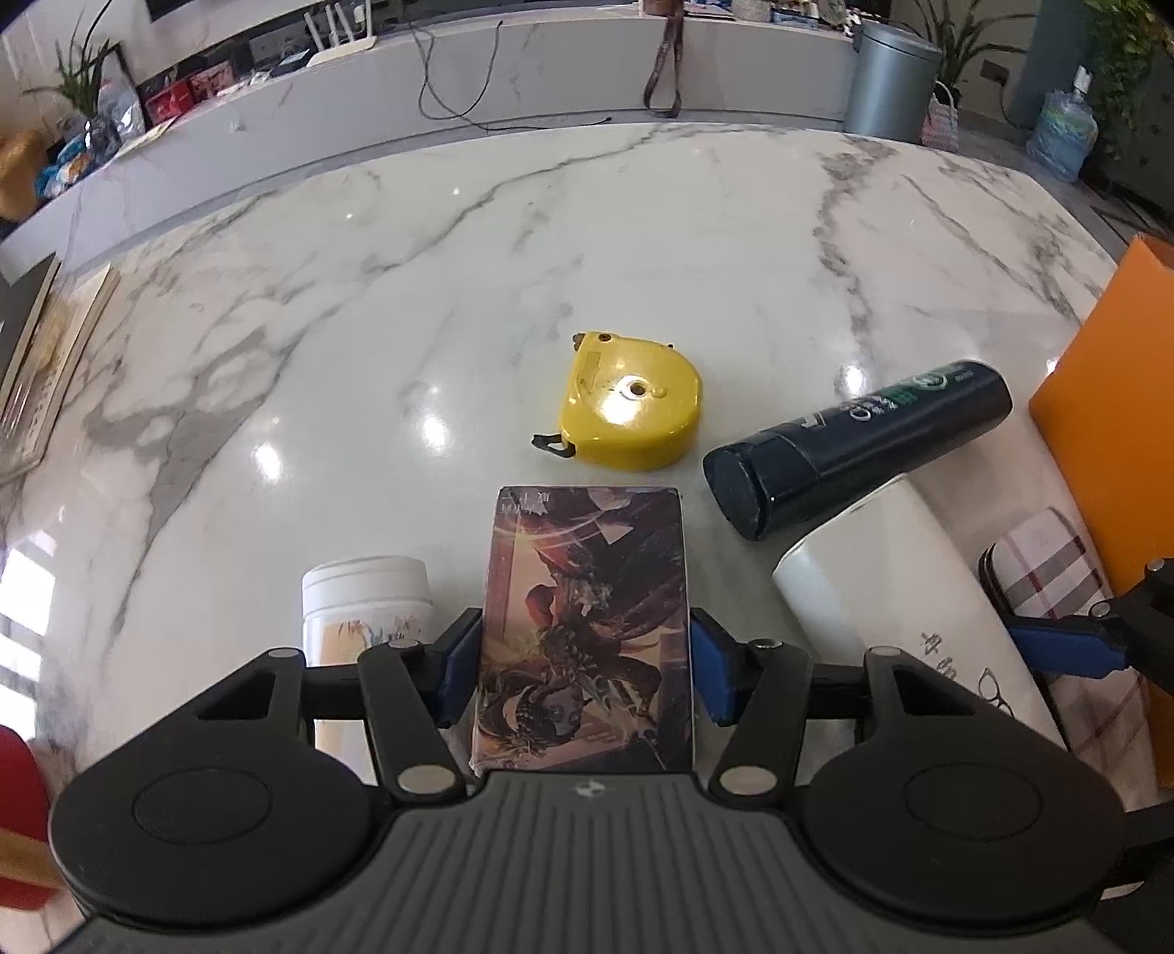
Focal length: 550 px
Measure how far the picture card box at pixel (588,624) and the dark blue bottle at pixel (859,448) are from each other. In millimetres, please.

101 millimetres

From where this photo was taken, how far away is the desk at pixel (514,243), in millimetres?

270 millimetres

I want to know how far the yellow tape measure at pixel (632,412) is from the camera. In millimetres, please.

184 millimetres

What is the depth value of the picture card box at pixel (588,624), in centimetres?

13.1 centimetres

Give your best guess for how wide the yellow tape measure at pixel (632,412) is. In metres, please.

0.048 metres

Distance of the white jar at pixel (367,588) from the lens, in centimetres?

14.4 centimetres

